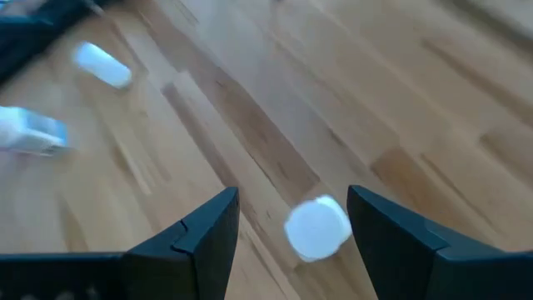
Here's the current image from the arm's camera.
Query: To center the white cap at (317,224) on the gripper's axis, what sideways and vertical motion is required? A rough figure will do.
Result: That's 2 centimetres right and 6 centimetres down.
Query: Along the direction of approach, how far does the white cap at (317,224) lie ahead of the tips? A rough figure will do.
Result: 6 centimetres or so.
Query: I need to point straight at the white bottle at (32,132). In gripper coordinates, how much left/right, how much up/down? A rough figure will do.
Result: The gripper should go 31 centimetres left and 4 centimetres down.
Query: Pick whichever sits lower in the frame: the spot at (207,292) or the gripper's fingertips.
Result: In the frame, the spot at (207,292) appears lower than the gripper's fingertips.
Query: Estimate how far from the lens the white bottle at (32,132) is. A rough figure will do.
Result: 33 centimetres, roughly.
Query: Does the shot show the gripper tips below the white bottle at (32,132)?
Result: Yes.
